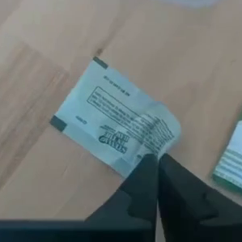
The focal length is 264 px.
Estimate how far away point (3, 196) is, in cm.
10.5
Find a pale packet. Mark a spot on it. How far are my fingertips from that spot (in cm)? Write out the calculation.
Where the fingertips would meet: pixel (153, 175), depth ~ 10.9 cm
Pale packet: pixel (116, 130), depth ~ 10.8 cm
Forward = object depth - fingertip depth = 10.8 - 10.9 = -0.1 cm
Right of the fingertips ~ -1.6 cm
Down from the fingertips ~ -1.9 cm
Straight-line distance = sqrt(forward**2 + right**2 + down**2) = sqrt((-0.1)**2 + (-1.6)**2 + (-1.9)**2) = 2.5 cm
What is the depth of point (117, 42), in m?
0.12
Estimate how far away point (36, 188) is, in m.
0.11
